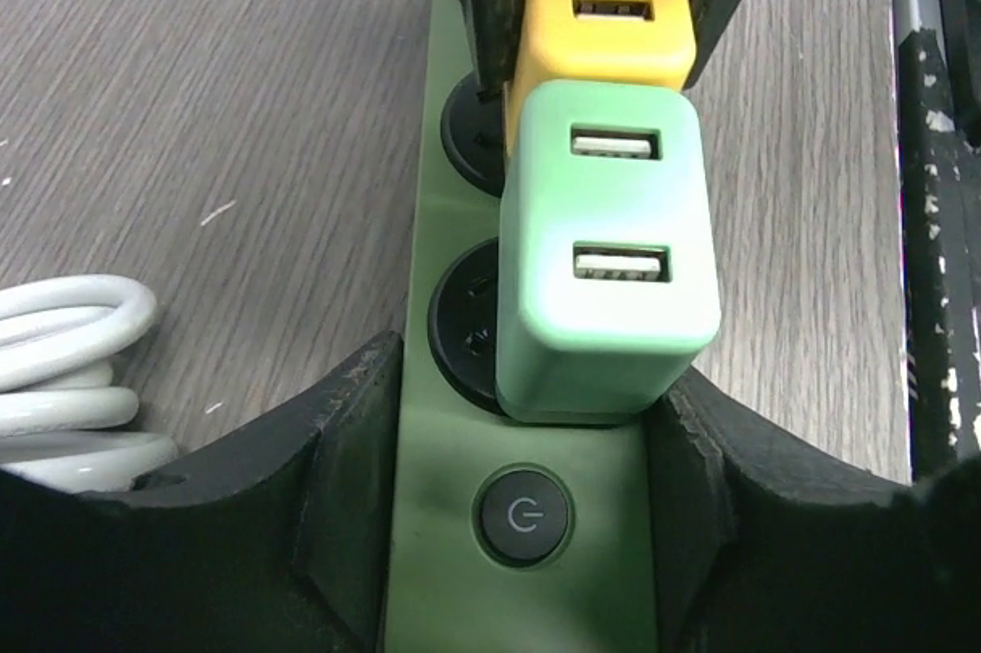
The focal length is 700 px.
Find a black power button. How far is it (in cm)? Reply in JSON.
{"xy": [521, 508], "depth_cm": 11.5}
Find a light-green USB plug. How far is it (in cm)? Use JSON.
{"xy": [607, 302], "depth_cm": 8.3}
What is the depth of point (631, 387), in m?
0.098
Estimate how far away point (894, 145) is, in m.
0.206
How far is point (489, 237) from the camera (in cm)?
13.6
